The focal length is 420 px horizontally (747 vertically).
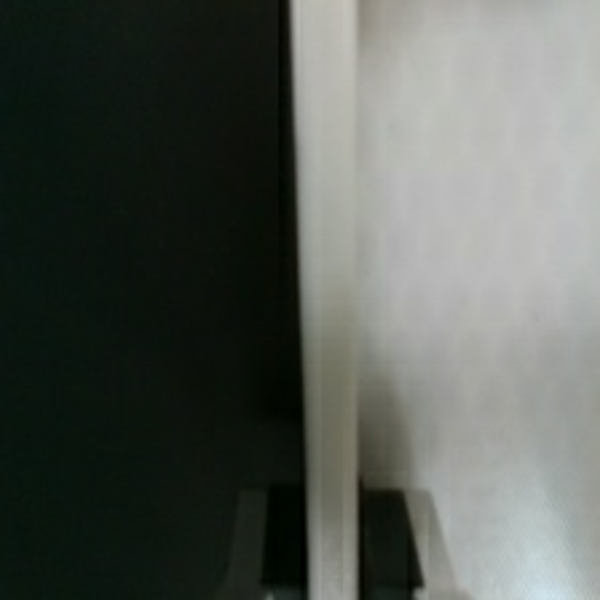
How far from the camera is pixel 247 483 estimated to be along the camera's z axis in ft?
0.30

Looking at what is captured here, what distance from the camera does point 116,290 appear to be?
8.6 cm

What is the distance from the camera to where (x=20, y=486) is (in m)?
0.10

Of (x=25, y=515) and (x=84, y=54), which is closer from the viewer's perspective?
(x=84, y=54)

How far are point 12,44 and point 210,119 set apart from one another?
0.120ft

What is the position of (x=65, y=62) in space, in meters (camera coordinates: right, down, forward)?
(-0.043, -0.024, 0.077)

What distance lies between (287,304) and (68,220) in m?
0.04

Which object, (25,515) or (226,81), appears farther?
(25,515)

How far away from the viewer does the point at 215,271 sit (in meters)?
0.08

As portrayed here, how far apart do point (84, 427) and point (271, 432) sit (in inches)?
1.61

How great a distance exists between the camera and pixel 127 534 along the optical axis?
9.7 cm

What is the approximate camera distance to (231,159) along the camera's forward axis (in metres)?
0.08

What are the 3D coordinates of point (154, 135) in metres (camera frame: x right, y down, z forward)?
(-0.028, -0.017, 0.078)

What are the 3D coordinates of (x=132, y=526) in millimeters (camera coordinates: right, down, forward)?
(-39, 29, 96)

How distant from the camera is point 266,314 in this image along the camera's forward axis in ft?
0.28

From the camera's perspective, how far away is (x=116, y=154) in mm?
80

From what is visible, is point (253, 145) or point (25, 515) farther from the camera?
point (25, 515)

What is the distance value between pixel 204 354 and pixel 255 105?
0.03 metres

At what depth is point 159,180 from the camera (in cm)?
8.0

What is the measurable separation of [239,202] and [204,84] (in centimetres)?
1.3

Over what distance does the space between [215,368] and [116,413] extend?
2.3 centimetres
